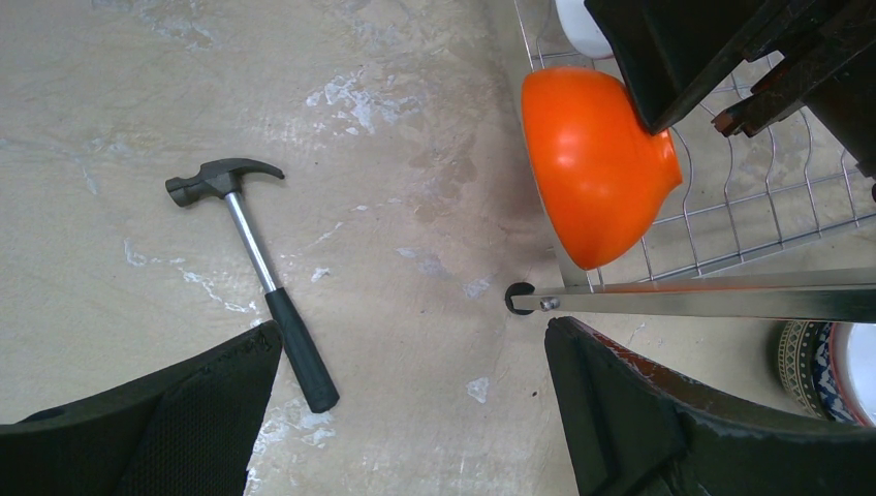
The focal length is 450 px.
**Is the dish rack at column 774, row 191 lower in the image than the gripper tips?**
no

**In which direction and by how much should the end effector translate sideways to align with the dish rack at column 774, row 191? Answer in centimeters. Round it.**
29 cm right

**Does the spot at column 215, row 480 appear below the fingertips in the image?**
yes

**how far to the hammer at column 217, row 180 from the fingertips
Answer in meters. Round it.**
0.18 m

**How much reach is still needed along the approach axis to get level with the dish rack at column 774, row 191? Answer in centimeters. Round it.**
21 cm

